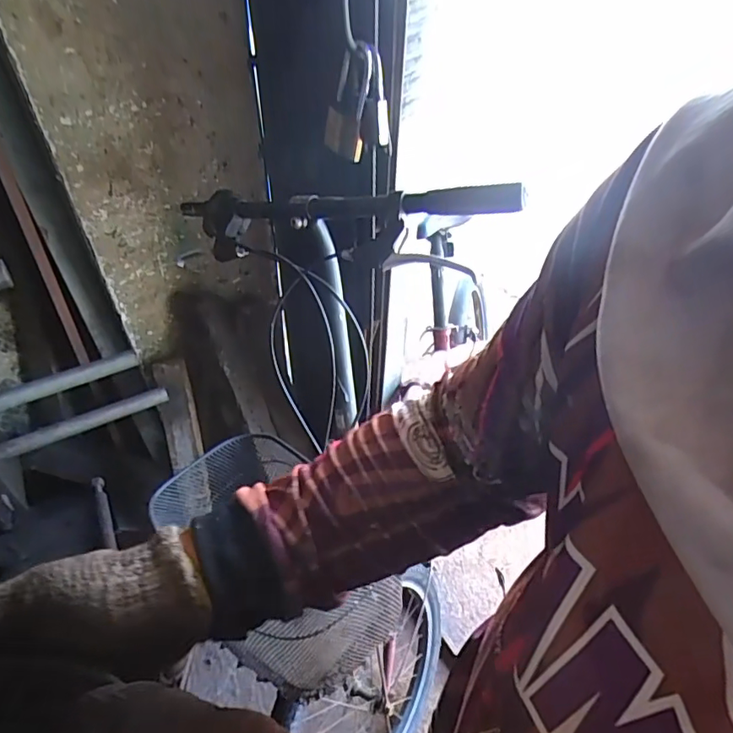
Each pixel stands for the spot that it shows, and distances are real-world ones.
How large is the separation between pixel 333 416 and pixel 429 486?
443 mm

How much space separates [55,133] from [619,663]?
0.84 meters

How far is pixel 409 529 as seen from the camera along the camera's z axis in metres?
0.35

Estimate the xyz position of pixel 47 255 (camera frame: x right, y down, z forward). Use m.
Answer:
(-0.514, -0.179, 0.872)

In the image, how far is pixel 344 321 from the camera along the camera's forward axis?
2.322 feet

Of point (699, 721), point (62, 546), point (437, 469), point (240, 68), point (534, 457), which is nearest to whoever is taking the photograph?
point (699, 721)

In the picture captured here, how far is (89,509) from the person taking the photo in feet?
3.38

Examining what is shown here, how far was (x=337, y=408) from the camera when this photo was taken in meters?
0.78

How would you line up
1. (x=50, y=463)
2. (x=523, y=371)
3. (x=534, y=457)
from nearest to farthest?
(x=523, y=371), (x=534, y=457), (x=50, y=463)

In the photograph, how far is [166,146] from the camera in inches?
32.63

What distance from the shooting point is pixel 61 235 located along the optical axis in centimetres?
86.6

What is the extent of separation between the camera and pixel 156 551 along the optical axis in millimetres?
322

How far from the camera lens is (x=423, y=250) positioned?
1186 millimetres

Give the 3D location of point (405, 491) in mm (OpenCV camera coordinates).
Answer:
(25, 81, 350)

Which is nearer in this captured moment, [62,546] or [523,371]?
[523,371]

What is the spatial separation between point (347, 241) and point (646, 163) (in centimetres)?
51.7

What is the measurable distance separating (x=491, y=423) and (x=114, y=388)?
0.91 meters

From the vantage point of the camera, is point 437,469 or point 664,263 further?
point 437,469

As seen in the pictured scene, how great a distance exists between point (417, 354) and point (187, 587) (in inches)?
43.57

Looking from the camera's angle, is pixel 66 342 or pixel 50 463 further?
pixel 50 463

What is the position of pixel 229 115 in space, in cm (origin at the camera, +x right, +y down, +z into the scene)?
(-21.9, -40.1, 86.3)

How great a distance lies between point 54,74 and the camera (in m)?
0.68

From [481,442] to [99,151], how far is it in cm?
72.3
